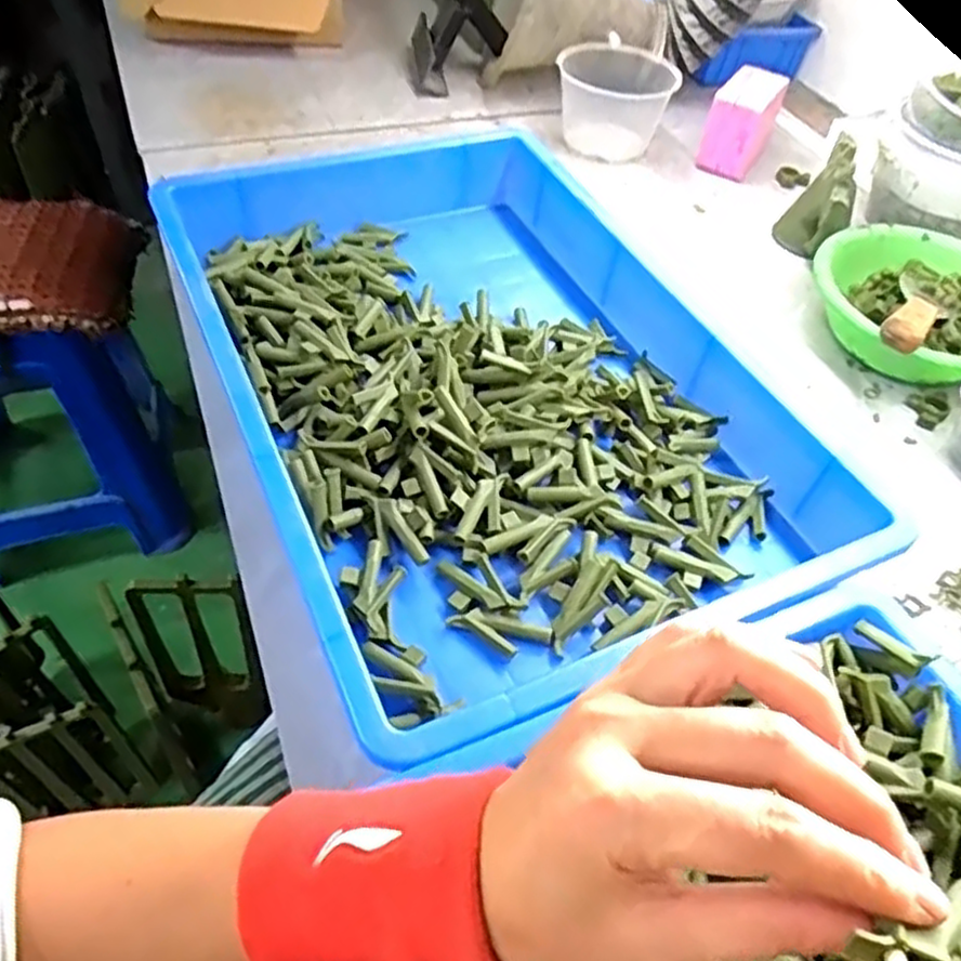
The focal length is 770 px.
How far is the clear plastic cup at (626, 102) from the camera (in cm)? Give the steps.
Opposite edges: (559, 79), (682, 79)
Physical span ~ 15.2 cm
Span in pixels = 682 - 559 = 123 px
Depth = focal length * physical span / span in pixels = 770 * 15.2 / 123 = 95.2 cm
